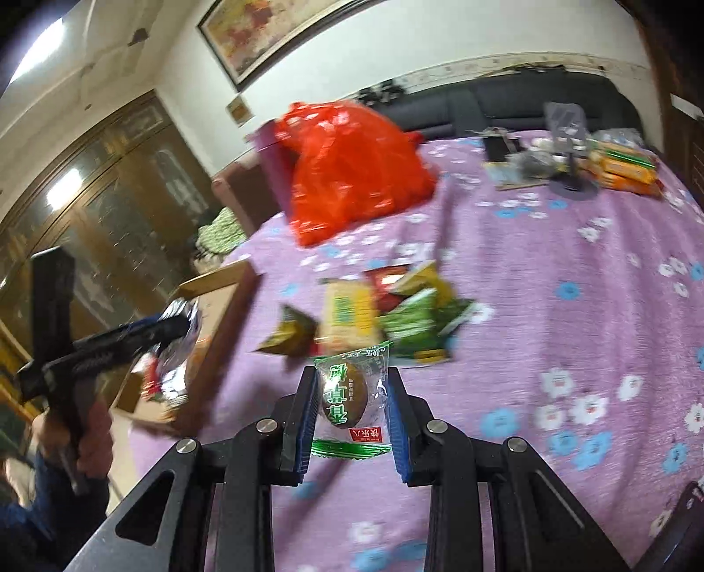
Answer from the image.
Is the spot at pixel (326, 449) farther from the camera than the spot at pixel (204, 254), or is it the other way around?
The spot at pixel (204, 254).
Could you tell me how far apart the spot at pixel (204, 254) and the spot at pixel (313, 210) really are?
226.6 centimeters.
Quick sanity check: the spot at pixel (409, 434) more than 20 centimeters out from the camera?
Nope.
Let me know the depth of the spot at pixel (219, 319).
33.6 centimeters.
